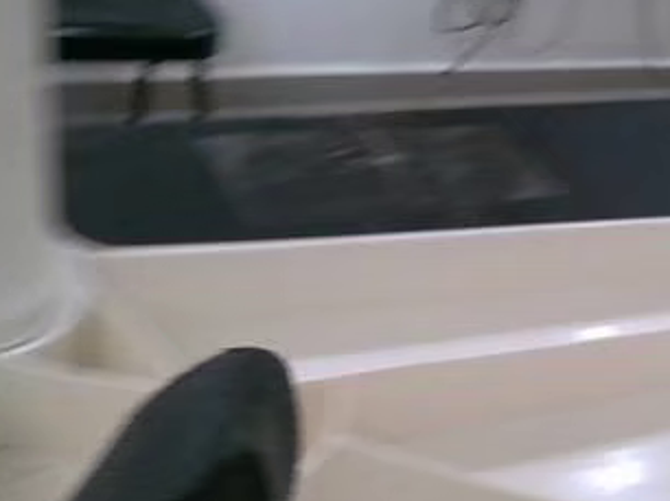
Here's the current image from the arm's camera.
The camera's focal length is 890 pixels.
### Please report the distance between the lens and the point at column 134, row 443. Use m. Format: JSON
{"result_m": 0.080}

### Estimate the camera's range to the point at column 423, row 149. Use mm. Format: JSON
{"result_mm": 399}

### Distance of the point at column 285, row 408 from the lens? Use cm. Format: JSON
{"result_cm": 9.3}

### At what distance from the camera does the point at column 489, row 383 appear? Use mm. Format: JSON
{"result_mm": 236}

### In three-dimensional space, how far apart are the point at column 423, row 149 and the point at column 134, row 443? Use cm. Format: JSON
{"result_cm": 33.0}

